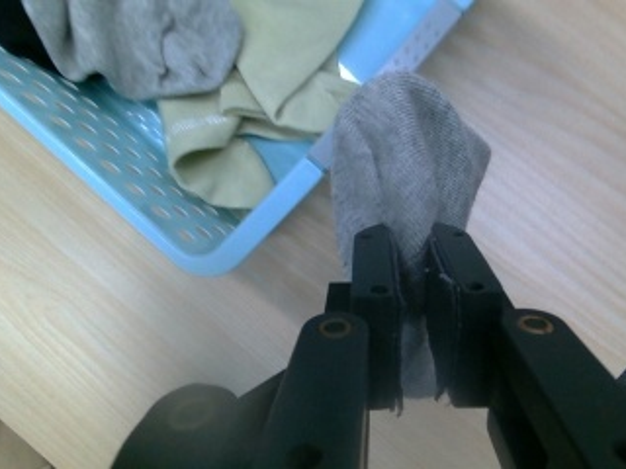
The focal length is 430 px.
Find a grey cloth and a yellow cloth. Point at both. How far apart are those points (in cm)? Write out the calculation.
Grey cloth: pixel (159, 43), depth ≈ 22.8 cm
Yellow cloth: pixel (278, 100), depth ≈ 22.3 cm
Gap in the image plane ≈ 7.4 cm
Depth gap = 22.8 − 22.3 = 0.5 cm
Distance = √(gap in the image plane² + depth gap²) = √(7.4² + 0.5²) = 7.4 cm
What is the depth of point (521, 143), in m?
0.24
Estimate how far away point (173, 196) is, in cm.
20.5
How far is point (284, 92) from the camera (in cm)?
22.5
